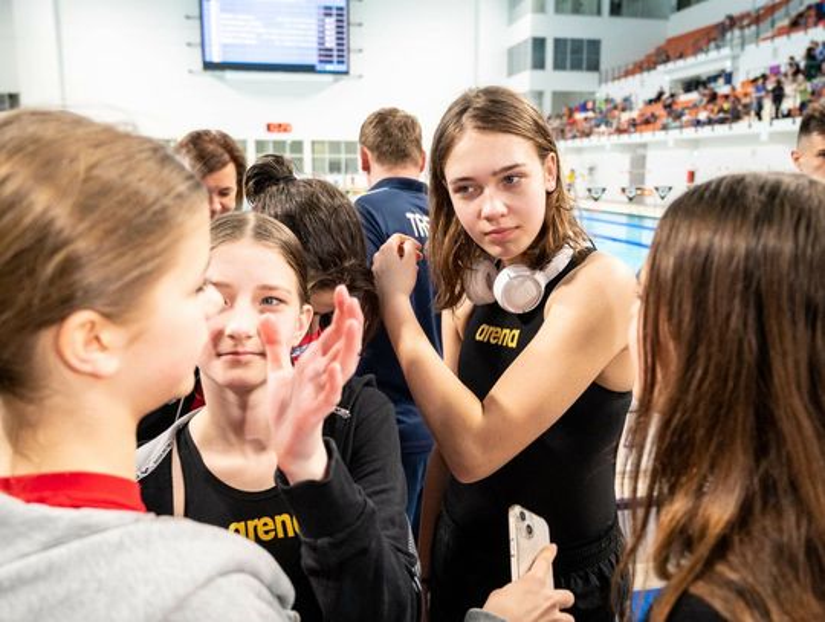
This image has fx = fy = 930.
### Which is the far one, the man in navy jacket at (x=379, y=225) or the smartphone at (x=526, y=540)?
the man in navy jacket

